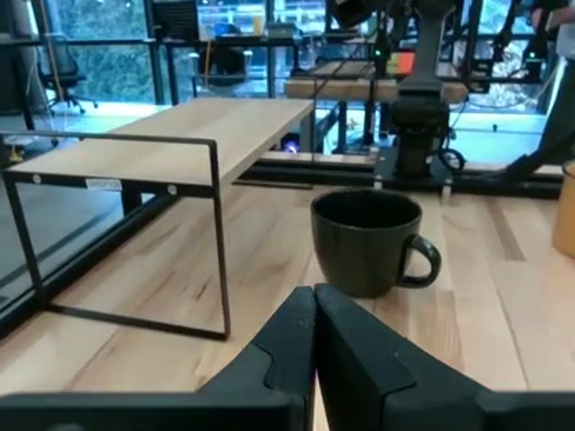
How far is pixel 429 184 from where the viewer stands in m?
0.73

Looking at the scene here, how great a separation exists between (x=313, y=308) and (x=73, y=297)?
44.1 cm

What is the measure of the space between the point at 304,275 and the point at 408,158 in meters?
0.34

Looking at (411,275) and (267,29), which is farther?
(267,29)

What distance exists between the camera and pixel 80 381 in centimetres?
35.0

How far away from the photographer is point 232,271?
20.16 inches

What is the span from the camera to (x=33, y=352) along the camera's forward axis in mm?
382

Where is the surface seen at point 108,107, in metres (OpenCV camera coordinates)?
(-1.700, -1.027, 4.191)

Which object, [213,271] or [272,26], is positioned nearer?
[213,271]

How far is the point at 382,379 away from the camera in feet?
0.20

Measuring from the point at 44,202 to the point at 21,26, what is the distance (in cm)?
190.5

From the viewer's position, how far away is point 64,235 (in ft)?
8.50

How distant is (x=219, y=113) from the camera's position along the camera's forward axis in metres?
0.60

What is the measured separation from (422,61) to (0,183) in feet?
11.85

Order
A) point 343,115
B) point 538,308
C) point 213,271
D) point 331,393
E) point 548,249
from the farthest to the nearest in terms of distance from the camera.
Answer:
point 343,115, point 548,249, point 213,271, point 538,308, point 331,393

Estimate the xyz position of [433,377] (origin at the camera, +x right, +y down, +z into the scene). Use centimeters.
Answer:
(2.0, 2.3, 6.2)

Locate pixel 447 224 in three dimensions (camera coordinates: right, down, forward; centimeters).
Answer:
(21.9, 1.3, 62.5)

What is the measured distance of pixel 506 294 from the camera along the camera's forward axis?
46.5cm

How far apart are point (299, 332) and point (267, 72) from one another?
393.4 cm

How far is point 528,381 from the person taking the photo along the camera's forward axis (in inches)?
13.85

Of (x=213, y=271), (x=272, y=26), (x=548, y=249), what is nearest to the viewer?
(x=213, y=271)

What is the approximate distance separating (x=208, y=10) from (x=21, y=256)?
2.49m

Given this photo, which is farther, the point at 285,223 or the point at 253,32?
the point at 253,32
